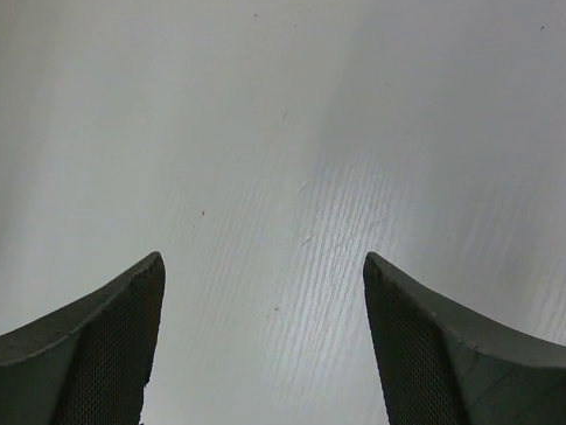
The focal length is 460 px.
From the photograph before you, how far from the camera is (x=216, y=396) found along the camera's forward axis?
300mm

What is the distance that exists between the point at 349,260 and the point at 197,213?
11.2cm

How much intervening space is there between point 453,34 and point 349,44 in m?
0.06

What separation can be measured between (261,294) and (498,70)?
18.3 cm

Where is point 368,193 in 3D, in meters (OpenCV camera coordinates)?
(0.048, -0.011, 0.259)

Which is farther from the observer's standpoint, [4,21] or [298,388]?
[4,21]

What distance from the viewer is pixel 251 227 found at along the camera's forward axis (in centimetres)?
29.3

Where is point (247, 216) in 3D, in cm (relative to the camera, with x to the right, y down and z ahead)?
(-2.3, 0.3, 29.5)

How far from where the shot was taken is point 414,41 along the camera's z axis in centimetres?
25.0

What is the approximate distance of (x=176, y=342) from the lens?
12.50 inches

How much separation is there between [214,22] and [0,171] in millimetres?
264

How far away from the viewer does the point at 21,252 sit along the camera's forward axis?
0.40m

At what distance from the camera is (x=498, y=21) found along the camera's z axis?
0.23m

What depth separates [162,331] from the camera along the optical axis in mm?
323

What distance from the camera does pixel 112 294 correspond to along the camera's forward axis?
106 mm

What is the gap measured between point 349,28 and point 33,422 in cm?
25.7

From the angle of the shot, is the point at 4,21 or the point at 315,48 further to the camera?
the point at 4,21

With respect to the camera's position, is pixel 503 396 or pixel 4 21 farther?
pixel 4 21

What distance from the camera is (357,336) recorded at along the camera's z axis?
259 mm

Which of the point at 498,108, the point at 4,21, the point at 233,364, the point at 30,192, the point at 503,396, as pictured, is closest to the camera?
the point at 503,396

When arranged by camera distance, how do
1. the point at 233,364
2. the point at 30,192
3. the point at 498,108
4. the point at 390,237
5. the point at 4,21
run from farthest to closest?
the point at 4,21, the point at 30,192, the point at 233,364, the point at 390,237, the point at 498,108

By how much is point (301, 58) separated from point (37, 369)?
0.25m

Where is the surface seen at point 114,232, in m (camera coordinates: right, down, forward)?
(-0.130, 0.016, 0.349)
